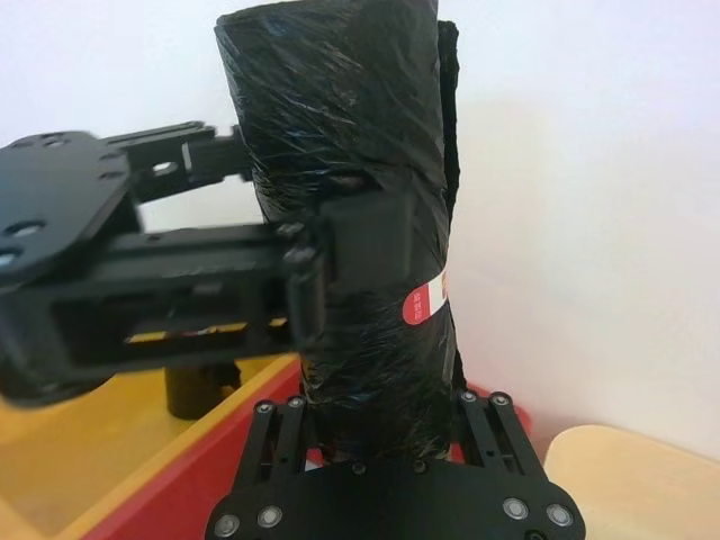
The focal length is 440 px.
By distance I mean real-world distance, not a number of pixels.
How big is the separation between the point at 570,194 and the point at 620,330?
0.10m

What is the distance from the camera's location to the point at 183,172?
12.4 centimetres

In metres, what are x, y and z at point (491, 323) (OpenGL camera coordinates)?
(0.095, -0.039, -0.327)

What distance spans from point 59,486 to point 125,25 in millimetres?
379

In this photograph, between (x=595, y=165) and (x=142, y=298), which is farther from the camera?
(x=595, y=165)

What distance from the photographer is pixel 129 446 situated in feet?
1.12

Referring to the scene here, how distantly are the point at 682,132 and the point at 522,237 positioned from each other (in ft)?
0.34

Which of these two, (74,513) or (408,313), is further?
(74,513)

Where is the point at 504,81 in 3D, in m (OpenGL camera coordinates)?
(0.086, 0.115, -0.267)

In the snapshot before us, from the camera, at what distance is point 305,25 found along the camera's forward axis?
83 millimetres

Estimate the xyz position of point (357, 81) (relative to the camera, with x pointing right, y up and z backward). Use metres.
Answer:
(-0.001, 0.037, -0.087)

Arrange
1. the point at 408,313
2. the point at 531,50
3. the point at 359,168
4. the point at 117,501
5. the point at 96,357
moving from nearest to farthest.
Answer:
the point at 96,357 → the point at 359,168 → the point at 408,313 → the point at 117,501 → the point at 531,50

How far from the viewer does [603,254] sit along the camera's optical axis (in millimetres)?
275

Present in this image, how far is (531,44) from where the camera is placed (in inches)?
9.95

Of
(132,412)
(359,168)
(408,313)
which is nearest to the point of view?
(359,168)

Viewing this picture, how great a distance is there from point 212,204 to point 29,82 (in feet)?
0.90

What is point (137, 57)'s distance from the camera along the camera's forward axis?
0.40 meters

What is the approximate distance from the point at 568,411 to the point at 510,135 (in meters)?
0.20

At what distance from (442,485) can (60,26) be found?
53.5cm

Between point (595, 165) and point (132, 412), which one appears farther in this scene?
point (132, 412)

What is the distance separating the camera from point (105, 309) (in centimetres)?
7.0

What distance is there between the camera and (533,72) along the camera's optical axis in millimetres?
258

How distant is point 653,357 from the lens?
28.2cm
